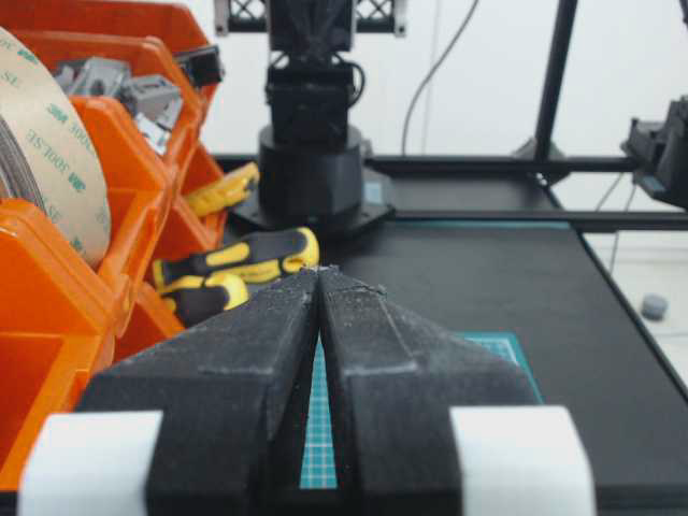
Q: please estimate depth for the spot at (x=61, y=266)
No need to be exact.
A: 290 millimeters
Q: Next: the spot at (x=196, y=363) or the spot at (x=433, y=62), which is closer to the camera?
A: The spot at (x=196, y=363)
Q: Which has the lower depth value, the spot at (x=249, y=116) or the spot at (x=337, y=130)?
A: The spot at (x=337, y=130)
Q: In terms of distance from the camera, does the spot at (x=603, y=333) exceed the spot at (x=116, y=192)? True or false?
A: True
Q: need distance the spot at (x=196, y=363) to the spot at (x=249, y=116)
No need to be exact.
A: 1714 millimeters
